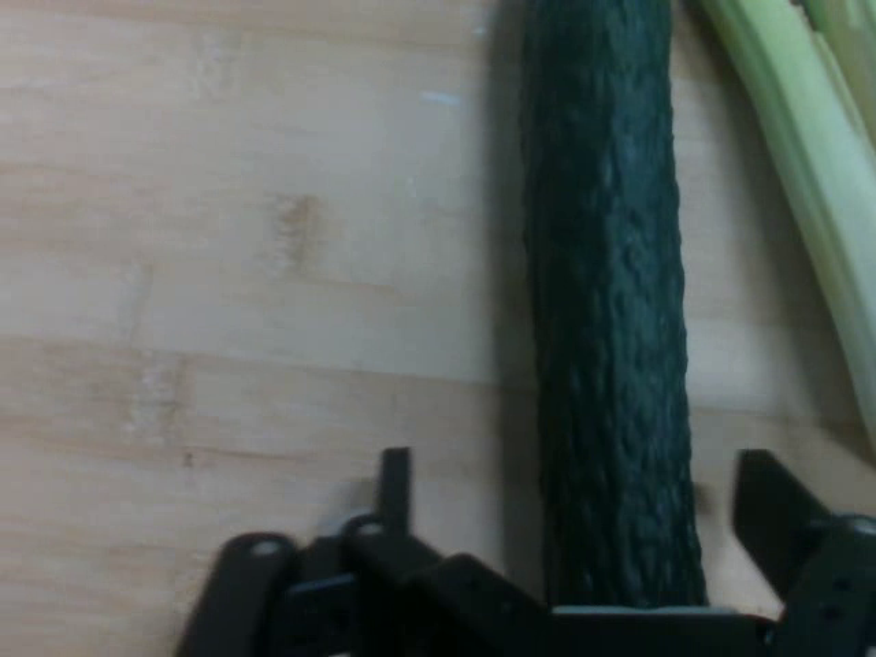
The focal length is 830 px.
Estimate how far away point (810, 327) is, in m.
0.225
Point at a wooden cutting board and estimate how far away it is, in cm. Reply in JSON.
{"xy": [263, 263], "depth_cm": 22.3}
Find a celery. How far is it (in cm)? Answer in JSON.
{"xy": [813, 119], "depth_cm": 21.6}
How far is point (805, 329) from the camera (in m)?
0.224
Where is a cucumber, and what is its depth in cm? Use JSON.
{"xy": [600, 190], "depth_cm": 19.3}
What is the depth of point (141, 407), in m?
0.211
